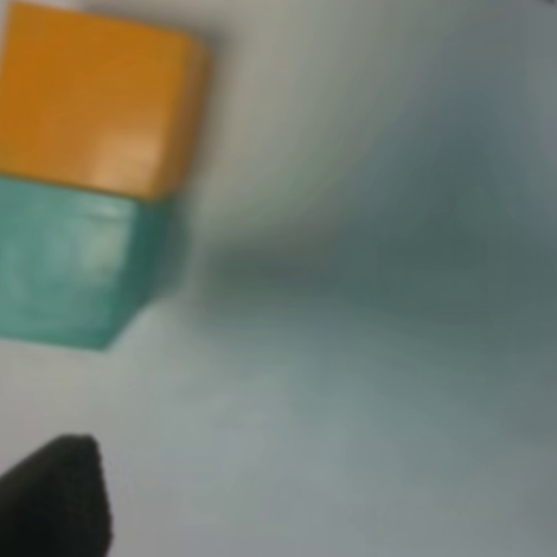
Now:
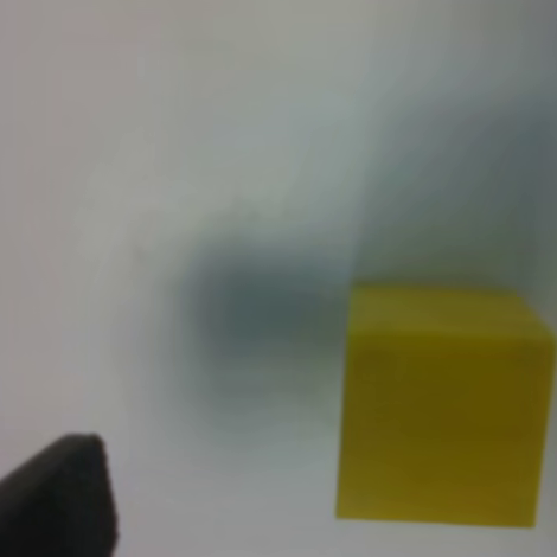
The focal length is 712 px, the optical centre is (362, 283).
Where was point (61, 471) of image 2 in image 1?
on the gripper
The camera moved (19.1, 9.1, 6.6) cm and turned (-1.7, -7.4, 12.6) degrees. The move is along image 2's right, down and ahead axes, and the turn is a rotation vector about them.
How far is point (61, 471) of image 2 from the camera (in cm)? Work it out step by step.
Match in image 1: it moves with the camera, so can't triangulate
Depth by eye ≈ 10.4 cm
